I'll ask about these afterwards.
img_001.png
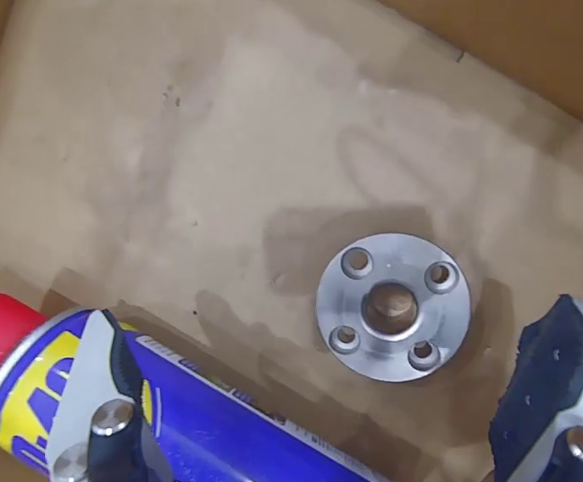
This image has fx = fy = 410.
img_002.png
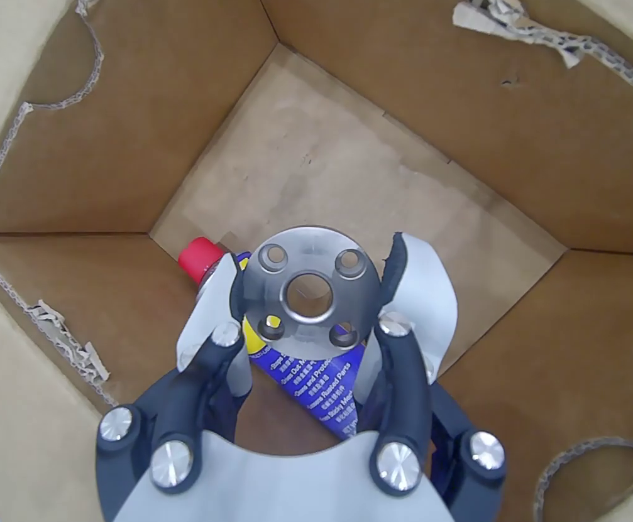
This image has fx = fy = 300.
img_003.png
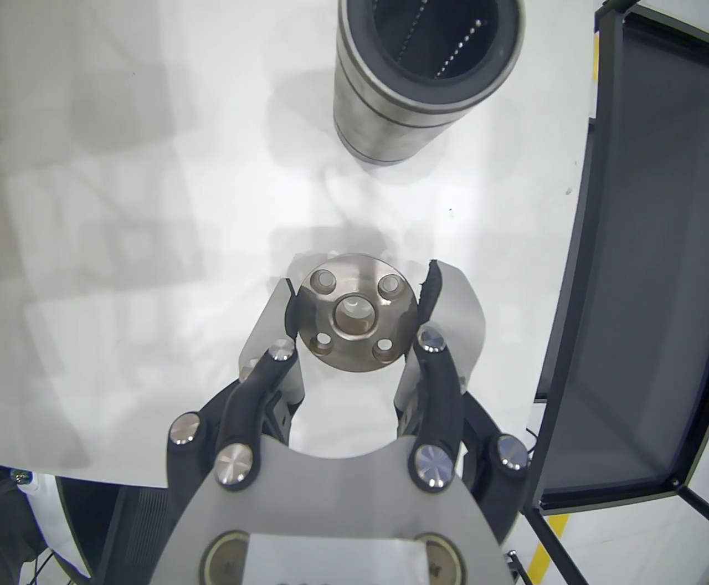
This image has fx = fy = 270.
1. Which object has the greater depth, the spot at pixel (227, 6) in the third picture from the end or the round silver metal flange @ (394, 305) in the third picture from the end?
The spot at pixel (227, 6) in the third picture from the end.
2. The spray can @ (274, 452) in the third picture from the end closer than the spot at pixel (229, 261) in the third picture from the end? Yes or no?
Yes.
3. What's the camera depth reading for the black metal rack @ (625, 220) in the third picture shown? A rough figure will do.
Roughly 34 cm.
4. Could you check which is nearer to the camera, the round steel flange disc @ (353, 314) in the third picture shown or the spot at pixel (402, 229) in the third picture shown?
The round steel flange disc @ (353, 314) in the third picture shown.
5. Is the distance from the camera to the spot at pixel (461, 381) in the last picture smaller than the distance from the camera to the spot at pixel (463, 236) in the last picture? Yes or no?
Yes.
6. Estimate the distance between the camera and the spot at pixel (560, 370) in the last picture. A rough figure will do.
Roughly 39 cm.
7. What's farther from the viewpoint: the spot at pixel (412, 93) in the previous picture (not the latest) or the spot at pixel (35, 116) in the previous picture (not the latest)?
The spot at pixel (412, 93) in the previous picture (not the latest).
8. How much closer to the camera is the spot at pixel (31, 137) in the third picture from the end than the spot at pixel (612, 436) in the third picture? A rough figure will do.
21 cm.
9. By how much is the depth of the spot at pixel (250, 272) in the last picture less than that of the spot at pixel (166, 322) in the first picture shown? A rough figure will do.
5 cm.
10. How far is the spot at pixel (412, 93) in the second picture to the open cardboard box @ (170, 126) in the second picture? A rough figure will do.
Roughly 17 cm.
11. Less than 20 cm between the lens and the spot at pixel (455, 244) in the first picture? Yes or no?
Yes.
